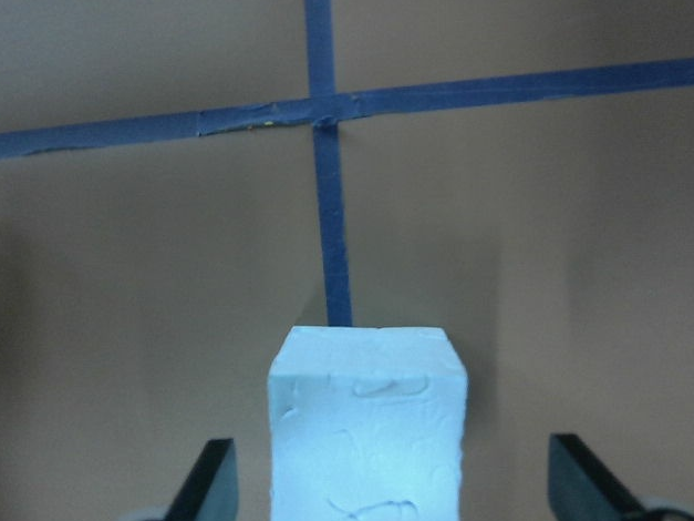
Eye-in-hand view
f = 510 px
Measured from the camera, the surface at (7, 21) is 8 in away.
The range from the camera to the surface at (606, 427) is 8 in.
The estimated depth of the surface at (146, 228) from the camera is 8 in.
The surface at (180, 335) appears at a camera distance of 8 in.
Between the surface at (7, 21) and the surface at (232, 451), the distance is 7 in.
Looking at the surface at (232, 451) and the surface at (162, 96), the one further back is the surface at (162, 96).
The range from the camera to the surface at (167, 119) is 8 in.
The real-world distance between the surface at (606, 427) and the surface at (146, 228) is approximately 8 in.
